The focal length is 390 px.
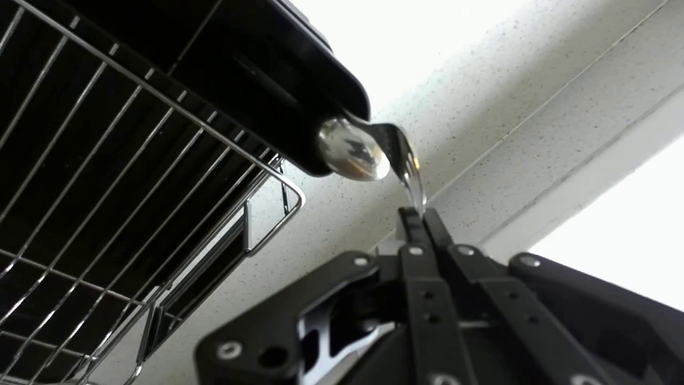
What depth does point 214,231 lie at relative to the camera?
36.0 centimetres

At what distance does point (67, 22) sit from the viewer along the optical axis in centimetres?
19.1

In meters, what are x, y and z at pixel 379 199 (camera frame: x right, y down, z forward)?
(0.043, 0.007, 0.490)

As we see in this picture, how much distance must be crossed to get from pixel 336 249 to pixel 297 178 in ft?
0.403

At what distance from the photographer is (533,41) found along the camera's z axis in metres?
0.421

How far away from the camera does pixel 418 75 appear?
41.5 cm

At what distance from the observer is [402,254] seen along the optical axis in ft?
0.414

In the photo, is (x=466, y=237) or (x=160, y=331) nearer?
(x=160, y=331)

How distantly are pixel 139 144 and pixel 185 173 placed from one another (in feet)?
0.135

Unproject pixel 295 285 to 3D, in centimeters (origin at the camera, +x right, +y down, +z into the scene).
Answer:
(-1.4, 2.5, 10.8)

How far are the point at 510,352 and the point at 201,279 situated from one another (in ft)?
1.121

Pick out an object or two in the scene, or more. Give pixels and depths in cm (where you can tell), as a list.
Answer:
- spoon (352,151): 20.7 cm
- black cutlery holder (342,77): 20.6 cm
- metal fork (409,166)

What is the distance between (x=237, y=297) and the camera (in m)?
0.528

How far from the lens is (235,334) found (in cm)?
8.9

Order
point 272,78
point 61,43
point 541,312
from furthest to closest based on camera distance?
point 61,43, point 272,78, point 541,312

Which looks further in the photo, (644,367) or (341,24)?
(341,24)

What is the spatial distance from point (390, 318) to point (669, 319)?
0.072 meters

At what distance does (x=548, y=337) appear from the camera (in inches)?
3.19
